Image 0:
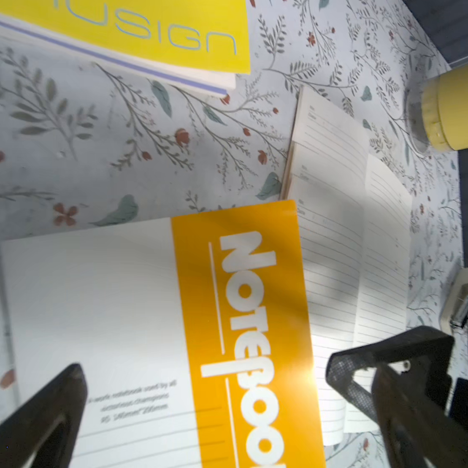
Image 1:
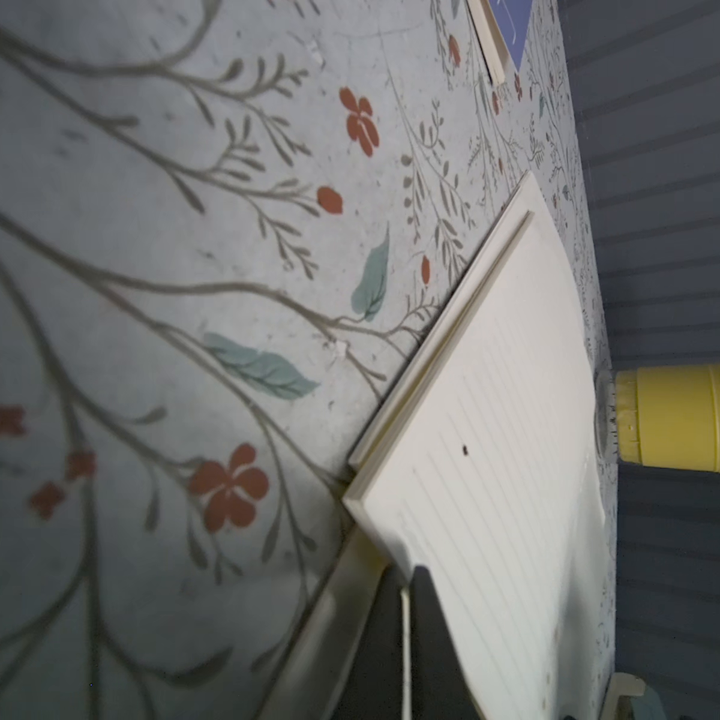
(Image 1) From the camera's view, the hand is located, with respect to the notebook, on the left.
